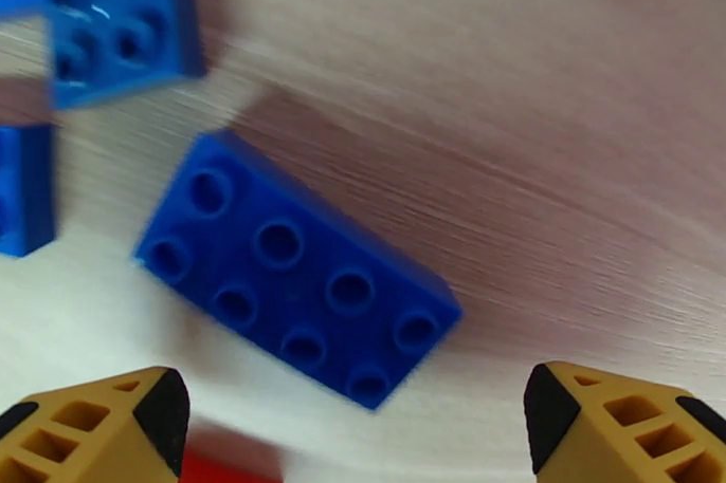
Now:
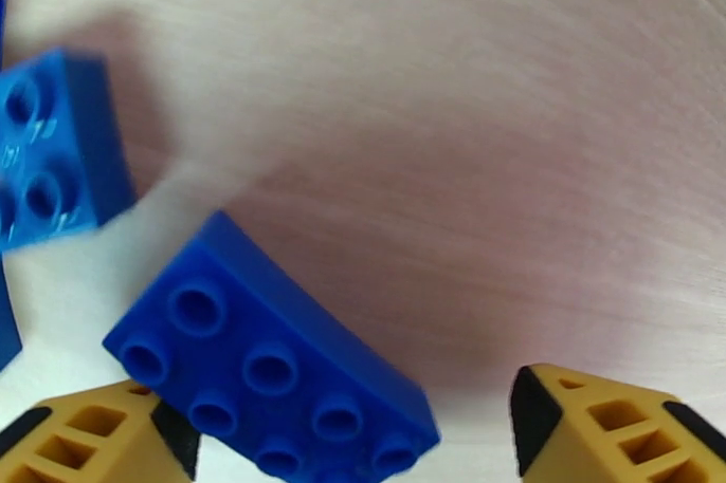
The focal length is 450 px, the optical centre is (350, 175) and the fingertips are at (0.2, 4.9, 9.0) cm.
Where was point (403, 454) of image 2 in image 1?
[426, 326]
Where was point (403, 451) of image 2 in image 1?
[424, 321]
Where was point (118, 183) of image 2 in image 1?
[193, 53]
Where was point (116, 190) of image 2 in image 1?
[192, 57]
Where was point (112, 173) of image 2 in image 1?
[190, 41]
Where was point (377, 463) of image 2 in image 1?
[399, 336]
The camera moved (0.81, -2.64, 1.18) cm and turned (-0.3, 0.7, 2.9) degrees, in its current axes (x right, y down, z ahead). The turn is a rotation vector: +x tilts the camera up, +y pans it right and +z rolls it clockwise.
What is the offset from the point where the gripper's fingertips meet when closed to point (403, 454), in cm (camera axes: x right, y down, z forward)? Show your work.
In image 1: (426, 326)
Lens distortion: too large to triangulate
Depth ≈ 7.5 cm
Right of the camera ≈ 1.1 cm
Down from the camera ≈ 5.6 cm
From the fingertips = (right, down, depth) − fingertips = (1.1, 5.6, 7.5) − (0.2, 4.9, 9.0) = (0.9, 0.7, -1.5) cm
If I closed now, would that point be between the fingertips? yes
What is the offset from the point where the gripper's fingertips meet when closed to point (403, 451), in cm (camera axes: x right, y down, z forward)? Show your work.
In image 1: (424, 321)
Lens distortion: too large to triangulate
Depth ≈ 7.5 cm
Right of the camera ≈ 1.1 cm
Down from the camera ≈ 5.5 cm
From the fingertips = (right, down, depth) − fingertips = (1.1, 5.5, 7.5) − (0.2, 4.9, 9.0) = (0.9, 0.6, -1.5) cm
If I closed now, would that point be between the fingertips? yes
